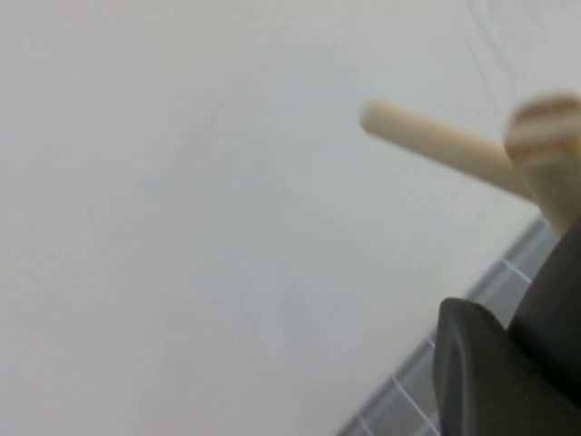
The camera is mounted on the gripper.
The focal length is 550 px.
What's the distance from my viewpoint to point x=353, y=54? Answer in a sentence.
Measured from the camera, point x=353, y=54 is 406 millimeters away.
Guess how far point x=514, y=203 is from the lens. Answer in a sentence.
From the lens, point x=514, y=203 is about 525 millimeters away.
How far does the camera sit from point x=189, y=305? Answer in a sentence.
The depth of point x=189, y=305 is 443 millimeters.
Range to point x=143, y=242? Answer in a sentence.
From where the picture was taken, point x=143, y=242 is about 408 millimeters away.
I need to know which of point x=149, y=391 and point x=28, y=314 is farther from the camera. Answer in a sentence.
Between point x=149, y=391 and point x=28, y=314, the greater distance from the camera belongs to point x=149, y=391.
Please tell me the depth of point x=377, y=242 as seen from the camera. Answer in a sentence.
From where the picture was taken, point x=377, y=242 is about 486 millimeters away.
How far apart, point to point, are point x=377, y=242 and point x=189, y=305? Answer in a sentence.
The Euclidean distance from point x=377, y=242 to point x=189, y=305 measures 170 millimeters.
